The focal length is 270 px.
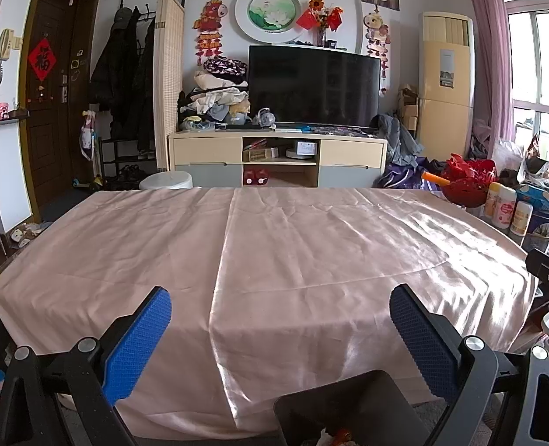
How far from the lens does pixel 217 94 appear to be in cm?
175.8

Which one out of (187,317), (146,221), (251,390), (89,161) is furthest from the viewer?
(89,161)

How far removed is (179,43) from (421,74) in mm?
1938

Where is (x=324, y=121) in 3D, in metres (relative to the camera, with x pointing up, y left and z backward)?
(0.803, -0.392, -2.002)

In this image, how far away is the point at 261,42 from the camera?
1.84 m

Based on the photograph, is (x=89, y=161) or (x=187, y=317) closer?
(x=187, y=317)

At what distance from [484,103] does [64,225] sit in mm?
2643

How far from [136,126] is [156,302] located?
83.82 inches

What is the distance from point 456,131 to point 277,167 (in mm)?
1472

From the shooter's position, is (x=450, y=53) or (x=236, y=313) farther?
(x=450, y=53)

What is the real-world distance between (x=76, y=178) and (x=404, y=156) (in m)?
2.80

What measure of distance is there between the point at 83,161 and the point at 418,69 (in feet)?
10.42

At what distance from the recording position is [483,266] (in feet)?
1.20

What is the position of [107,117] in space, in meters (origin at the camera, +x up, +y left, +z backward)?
(0.874, 1.425, -1.836)

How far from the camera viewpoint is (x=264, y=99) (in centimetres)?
188.8

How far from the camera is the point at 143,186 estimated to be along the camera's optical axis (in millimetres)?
1316

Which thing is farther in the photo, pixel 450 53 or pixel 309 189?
pixel 450 53

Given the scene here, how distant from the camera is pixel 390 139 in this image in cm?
182.4

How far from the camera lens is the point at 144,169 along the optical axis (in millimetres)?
1946

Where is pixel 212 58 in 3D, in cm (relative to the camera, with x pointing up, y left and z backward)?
(127.5, 49.5, -178.0)

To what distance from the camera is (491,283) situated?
324 mm

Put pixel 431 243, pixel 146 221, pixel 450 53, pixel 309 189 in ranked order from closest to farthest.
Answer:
1. pixel 431 243
2. pixel 146 221
3. pixel 309 189
4. pixel 450 53

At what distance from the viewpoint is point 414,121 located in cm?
182.8
